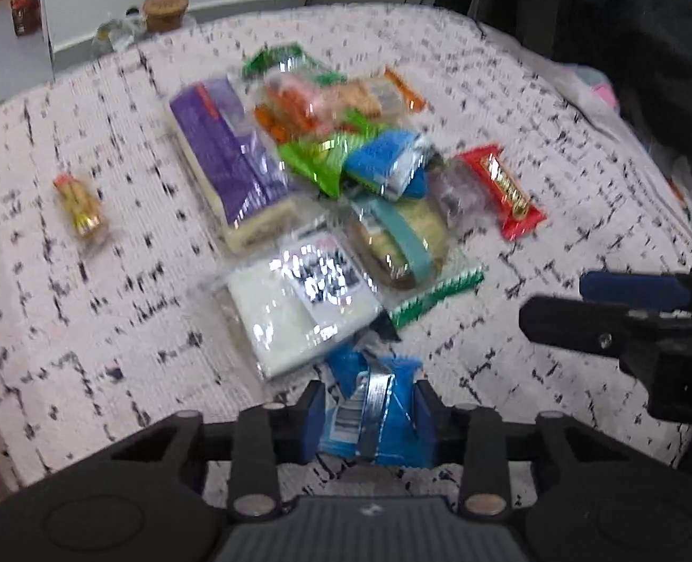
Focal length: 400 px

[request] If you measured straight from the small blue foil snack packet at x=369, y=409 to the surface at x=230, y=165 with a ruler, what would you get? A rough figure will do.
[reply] 136 mm
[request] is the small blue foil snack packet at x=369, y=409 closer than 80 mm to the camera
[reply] no
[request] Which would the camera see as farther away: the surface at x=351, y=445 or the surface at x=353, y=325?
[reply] the surface at x=353, y=325
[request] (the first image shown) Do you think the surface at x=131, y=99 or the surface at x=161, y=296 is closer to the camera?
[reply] the surface at x=161, y=296
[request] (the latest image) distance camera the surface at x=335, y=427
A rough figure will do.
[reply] 138 mm
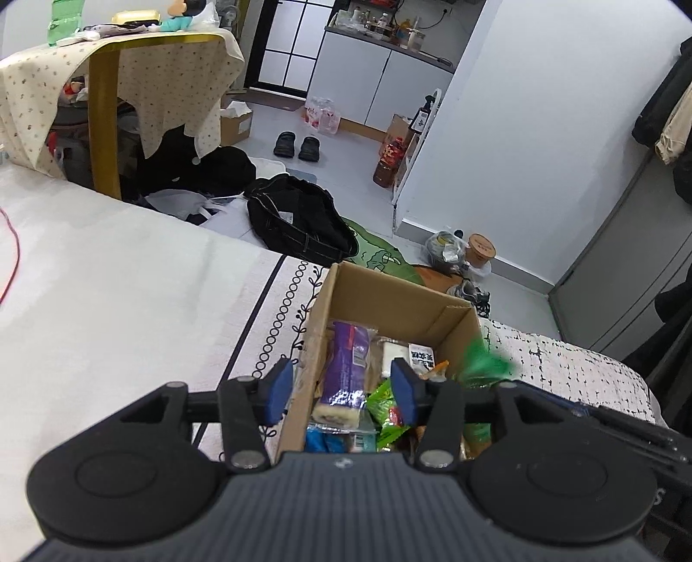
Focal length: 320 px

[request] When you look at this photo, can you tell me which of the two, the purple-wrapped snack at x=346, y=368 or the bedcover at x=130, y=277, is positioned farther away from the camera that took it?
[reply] the bedcover
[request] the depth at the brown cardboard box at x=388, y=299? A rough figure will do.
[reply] 328 mm
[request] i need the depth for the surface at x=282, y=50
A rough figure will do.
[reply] 2270 mm
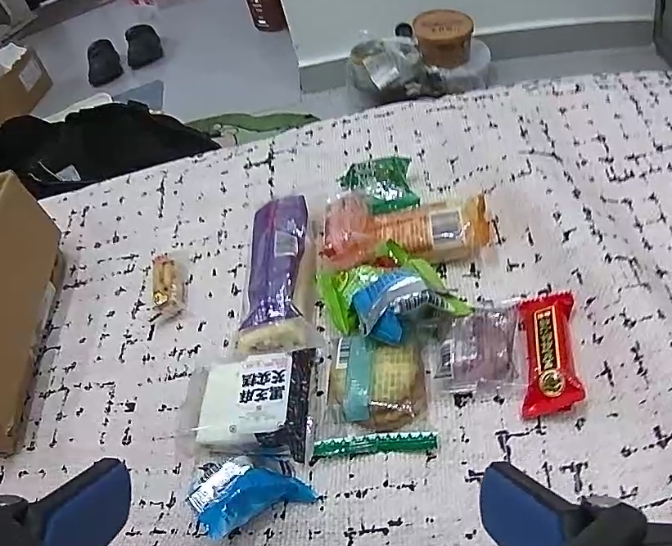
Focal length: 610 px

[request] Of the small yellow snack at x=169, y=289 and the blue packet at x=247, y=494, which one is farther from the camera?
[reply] the small yellow snack
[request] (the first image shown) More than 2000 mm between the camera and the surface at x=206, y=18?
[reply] no
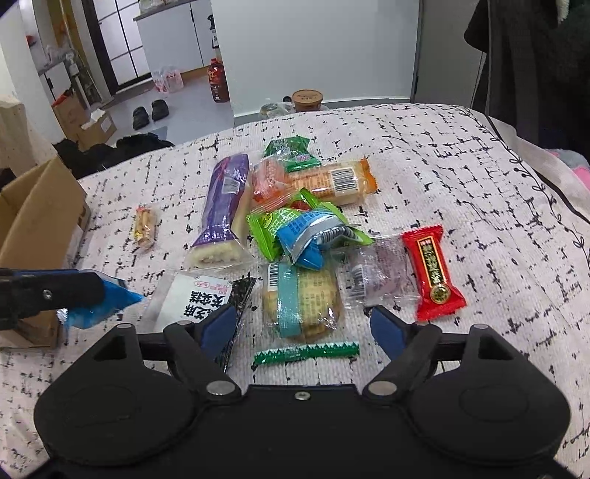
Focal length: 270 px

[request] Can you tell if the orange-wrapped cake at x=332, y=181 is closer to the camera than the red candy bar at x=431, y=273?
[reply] no
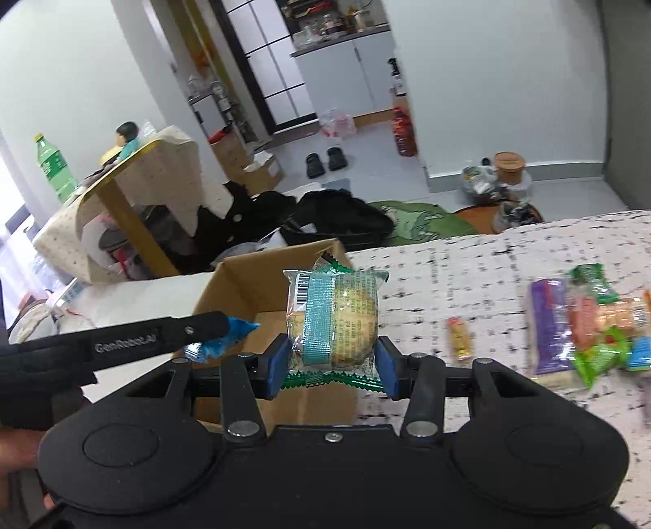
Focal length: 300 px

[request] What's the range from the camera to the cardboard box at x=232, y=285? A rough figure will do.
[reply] 371 mm
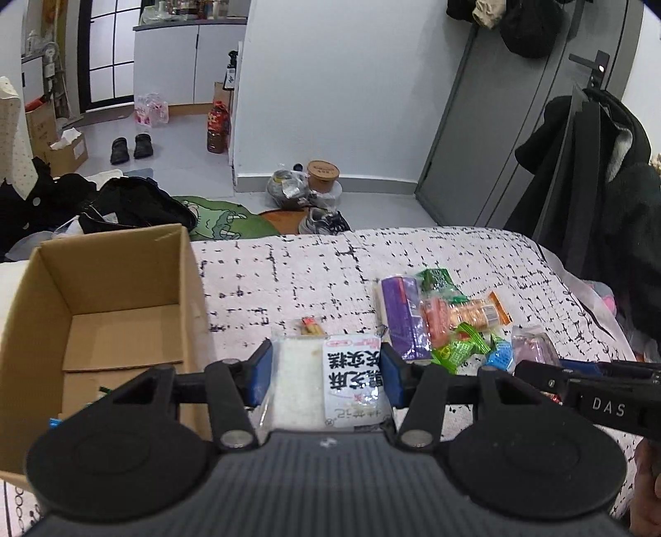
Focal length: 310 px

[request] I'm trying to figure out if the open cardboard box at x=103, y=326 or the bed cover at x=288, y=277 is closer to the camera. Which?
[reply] the open cardboard box
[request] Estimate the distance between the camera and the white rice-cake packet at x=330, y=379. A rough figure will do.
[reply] 130 mm
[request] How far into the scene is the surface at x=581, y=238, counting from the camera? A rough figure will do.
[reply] 389 mm
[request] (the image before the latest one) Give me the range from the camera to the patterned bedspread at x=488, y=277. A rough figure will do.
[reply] 325 mm
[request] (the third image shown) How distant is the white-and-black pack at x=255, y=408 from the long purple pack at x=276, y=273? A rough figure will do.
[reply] 94 mm
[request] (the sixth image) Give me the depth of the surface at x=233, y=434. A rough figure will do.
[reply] 61 mm
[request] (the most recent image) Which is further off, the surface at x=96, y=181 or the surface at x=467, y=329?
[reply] the surface at x=96, y=181
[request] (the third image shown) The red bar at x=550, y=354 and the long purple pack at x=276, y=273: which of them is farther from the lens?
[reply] the long purple pack
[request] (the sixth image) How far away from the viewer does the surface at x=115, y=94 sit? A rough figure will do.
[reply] 1923 mm
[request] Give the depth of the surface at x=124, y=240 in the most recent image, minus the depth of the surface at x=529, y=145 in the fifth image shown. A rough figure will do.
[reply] -831 mm
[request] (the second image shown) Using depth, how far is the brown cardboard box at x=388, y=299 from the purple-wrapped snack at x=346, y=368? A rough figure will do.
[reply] 86 mm
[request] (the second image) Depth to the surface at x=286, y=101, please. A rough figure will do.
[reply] 2442 mm
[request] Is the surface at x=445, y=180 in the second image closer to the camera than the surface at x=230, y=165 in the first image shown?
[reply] no
